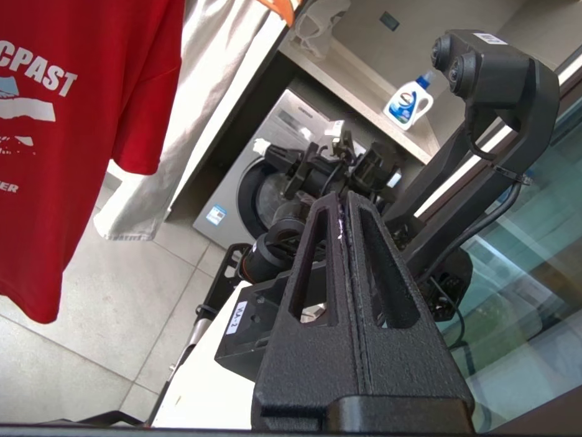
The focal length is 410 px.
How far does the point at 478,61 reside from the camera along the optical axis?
0.187m

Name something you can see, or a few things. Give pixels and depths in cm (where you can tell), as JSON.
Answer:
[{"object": "garment", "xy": [0, 149], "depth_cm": 44.9}, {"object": "detergent bottle", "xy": [407, 103]}, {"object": "washing machine", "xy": [242, 187]}]

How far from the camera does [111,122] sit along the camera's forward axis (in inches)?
19.88

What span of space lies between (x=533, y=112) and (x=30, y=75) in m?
0.451

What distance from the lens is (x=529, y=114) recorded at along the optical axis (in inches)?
7.68

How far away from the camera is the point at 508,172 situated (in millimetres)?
212

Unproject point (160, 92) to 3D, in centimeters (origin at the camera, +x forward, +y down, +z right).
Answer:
(53.1, -16.2, -16.8)

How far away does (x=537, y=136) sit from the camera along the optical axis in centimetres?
19.9

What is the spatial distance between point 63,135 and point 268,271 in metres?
0.358

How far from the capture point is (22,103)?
0.432m

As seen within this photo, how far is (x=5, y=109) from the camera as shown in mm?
428

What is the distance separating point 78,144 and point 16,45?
0.413ft

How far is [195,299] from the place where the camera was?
165.7 centimetres

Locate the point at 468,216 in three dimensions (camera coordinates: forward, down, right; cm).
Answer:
(23.1, -0.1, 10.2)
